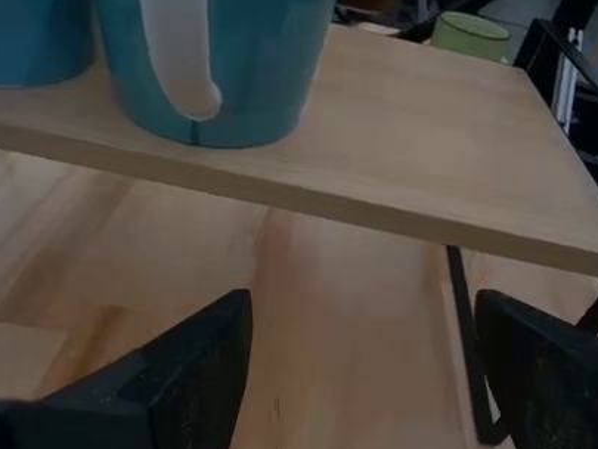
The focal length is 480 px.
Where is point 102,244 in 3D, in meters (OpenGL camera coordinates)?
(-0.134, -0.014, -0.335)

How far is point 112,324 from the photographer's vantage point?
287 mm

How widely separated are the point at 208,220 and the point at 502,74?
23.4 cm

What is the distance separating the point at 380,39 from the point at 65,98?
0.695 ft

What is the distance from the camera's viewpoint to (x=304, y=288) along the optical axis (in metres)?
0.335

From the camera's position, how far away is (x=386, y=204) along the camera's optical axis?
0.175 m

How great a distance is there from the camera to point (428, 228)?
0.580 feet

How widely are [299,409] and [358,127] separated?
15.7 centimetres

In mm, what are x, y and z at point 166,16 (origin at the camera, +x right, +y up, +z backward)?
(-31, 48, -113)

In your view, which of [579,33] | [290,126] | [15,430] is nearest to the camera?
[15,430]

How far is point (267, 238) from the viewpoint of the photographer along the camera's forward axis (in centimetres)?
36.8

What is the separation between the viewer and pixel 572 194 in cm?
20.5

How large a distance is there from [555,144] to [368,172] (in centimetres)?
12.2

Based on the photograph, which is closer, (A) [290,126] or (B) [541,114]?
(A) [290,126]

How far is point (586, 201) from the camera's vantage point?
0.663 ft

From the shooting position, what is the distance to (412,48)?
12.59 inches

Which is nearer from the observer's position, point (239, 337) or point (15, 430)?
point (15, 430)

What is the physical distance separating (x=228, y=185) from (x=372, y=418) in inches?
6.63

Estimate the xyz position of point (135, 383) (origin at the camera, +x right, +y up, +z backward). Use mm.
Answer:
(-22, -21, -65)

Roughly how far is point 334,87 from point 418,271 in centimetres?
17.9

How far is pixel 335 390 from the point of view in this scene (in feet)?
0.912

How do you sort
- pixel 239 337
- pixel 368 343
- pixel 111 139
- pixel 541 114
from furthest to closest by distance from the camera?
pixel 368 343
pixel 541 114
pixel 111 139
pixel 239 337
